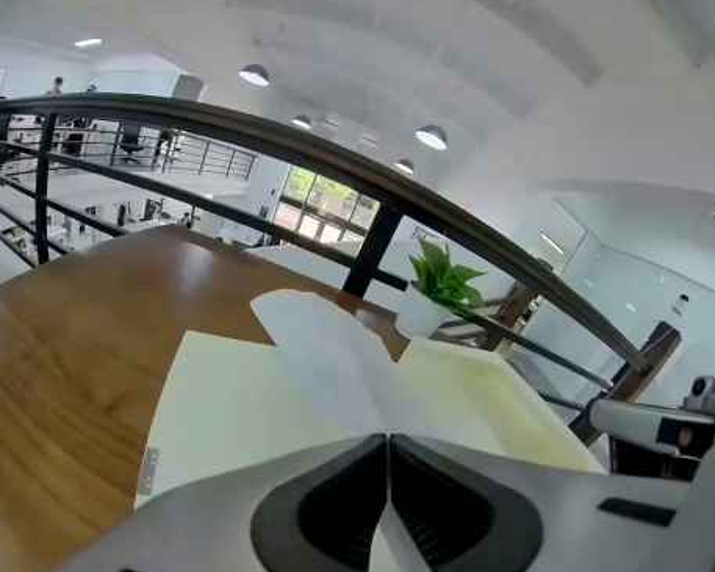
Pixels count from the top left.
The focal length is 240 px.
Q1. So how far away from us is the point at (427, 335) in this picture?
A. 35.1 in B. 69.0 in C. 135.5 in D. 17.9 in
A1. D.

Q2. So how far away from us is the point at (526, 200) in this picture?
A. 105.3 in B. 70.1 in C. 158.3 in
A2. A.

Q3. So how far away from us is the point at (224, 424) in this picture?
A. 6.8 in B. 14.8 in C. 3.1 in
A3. A.

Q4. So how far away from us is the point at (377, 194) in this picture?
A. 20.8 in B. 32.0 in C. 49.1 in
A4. A.

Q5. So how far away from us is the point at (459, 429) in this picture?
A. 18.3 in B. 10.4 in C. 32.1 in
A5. B.

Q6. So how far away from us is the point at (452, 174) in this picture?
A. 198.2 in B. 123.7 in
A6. A.

